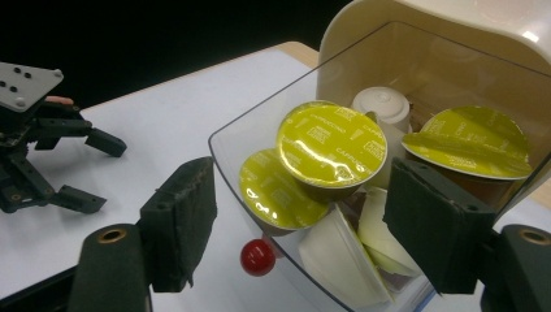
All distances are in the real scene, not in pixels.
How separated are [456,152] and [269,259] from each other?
0.10m

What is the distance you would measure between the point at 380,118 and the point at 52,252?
0.30 m

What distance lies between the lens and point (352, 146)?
0.13 metres

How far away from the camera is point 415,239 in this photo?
8.0cm

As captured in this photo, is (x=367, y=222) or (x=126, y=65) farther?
(x=126, y=65)

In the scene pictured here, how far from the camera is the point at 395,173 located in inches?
3.53

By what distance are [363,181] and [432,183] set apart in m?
0.05

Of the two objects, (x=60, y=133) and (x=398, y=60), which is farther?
(x=60, y=133)

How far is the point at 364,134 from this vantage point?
13.7cm

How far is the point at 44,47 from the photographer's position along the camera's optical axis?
392 millimetres

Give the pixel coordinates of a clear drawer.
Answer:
(247, 139)

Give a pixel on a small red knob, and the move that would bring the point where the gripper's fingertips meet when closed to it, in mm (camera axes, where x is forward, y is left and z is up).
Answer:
[257,258], offset (19, 17, -41)

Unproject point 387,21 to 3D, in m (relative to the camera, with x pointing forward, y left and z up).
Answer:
(0.183, -0.073, 0.087)

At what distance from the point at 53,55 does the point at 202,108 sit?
0.23 m

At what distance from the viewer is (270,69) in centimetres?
49.2

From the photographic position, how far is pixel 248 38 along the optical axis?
22.24 inches

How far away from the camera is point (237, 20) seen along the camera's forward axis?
529 mm

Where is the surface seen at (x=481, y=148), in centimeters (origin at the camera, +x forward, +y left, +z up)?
(14.1, -10.4, 0.4)

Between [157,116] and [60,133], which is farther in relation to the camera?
[157,116]
